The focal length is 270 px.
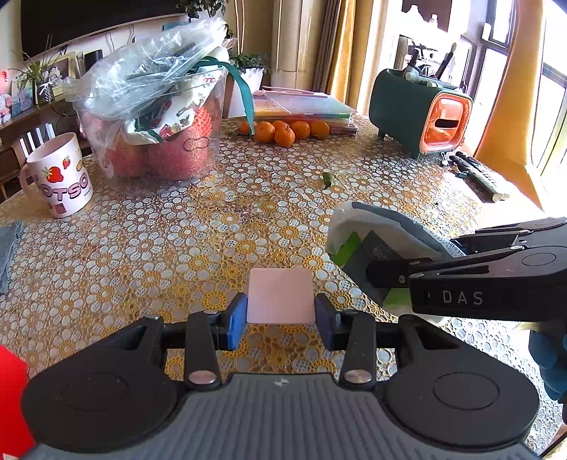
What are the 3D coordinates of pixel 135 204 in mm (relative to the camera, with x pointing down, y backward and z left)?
(-40, -298, 183)

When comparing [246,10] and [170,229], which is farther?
[246,10]

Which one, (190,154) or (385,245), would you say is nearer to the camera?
(385,245)

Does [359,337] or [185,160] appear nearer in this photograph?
[359,337]

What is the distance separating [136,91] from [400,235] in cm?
30.8

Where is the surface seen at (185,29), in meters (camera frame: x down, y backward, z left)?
(-0.269, -0.250, 0.124)

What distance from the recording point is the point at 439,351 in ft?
0.21

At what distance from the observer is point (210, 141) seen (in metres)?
0.33

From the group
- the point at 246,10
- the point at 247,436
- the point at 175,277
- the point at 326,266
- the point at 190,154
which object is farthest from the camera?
the point at 246,10

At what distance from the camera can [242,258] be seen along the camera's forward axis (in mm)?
249

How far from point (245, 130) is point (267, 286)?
350 millimetres

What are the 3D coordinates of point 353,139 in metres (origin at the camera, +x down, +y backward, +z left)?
(-0.186, -0.475, -0.141)

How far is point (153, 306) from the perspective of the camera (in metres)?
0.20

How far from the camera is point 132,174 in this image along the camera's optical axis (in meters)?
0.32

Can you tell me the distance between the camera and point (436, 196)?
13.91 inches

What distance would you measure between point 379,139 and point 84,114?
0.51 meters

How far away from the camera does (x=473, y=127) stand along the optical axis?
71.09 inches

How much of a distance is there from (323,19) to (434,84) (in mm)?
1314

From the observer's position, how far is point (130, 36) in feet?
3.70

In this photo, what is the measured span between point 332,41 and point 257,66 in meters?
0.48

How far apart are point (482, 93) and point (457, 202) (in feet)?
9.11

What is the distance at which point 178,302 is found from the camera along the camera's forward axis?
20.8 centimetres

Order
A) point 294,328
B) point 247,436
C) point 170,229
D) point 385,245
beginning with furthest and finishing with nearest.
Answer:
point 170,229 → point 294,328 → point 385,245 → point 247,436
